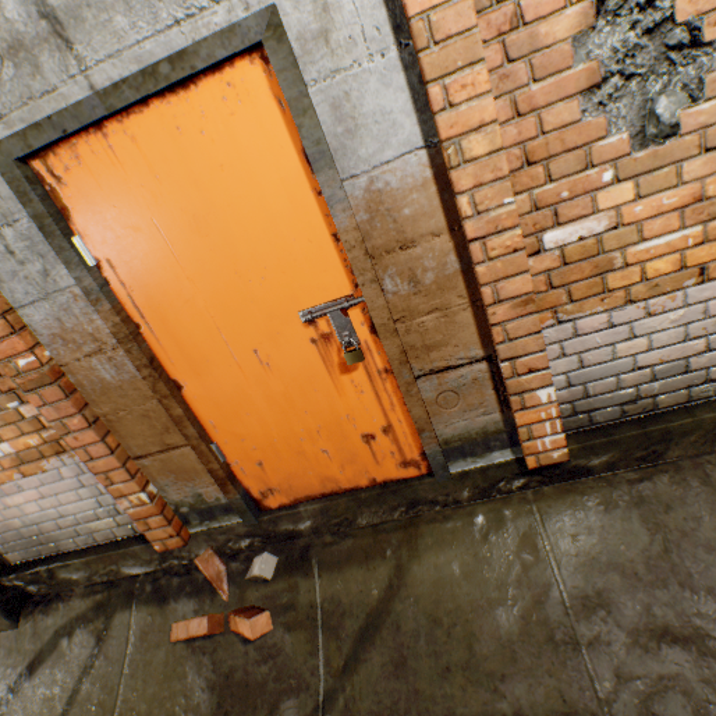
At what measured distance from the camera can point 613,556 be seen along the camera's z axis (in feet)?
7.17

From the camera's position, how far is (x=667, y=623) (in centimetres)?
199

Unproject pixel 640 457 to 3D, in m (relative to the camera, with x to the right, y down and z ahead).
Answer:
(1.44, 0.50, 2.32)

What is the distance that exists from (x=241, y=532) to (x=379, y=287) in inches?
71.1

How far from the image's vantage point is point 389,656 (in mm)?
2278

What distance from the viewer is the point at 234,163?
170 centimetres

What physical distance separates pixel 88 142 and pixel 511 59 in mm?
1619

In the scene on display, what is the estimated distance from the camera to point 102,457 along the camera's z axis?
240 centimetres

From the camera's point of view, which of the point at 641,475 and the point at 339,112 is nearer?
the point at 339,112

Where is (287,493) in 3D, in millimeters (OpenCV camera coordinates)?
(-411, 779, 2626)

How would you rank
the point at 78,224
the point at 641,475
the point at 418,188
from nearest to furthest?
the point at 418,188, the point at 78,224, the point at 641,475

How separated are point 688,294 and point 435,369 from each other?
3.76 ft

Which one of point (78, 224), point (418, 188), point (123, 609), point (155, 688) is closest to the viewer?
point (418, 188)

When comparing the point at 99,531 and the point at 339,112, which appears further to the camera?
the point at 99,531

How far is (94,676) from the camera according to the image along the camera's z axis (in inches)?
108

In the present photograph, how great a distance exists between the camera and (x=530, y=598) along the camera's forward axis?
2212mm

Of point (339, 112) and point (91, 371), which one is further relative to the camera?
point (91, 371)

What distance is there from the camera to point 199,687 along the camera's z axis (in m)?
2.50

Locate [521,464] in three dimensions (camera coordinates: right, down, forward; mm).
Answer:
(856, 551, 2382)

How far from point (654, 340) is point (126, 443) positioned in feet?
8.93

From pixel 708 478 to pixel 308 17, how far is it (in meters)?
2.63

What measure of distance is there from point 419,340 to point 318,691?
1812mm

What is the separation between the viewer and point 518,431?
218 cm
